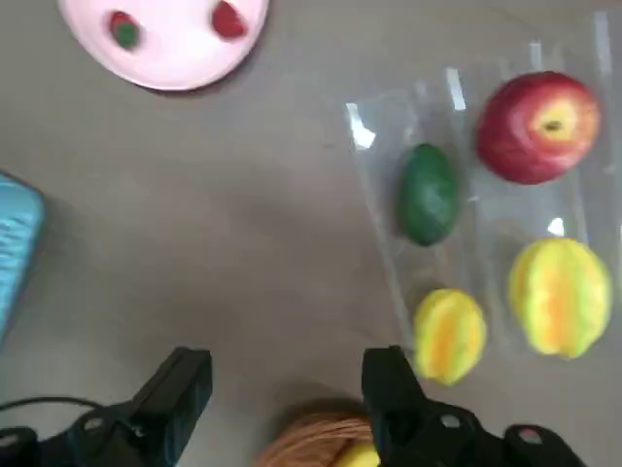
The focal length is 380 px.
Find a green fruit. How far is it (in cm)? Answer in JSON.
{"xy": [429, 193], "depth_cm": 34.4}
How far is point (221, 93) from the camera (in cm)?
40.2
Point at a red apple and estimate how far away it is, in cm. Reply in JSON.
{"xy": [535, 126], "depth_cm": 25.7}
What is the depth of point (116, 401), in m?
0.49
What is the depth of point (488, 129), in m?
0.28
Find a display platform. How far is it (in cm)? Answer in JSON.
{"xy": [466, 244], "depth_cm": 44.2}
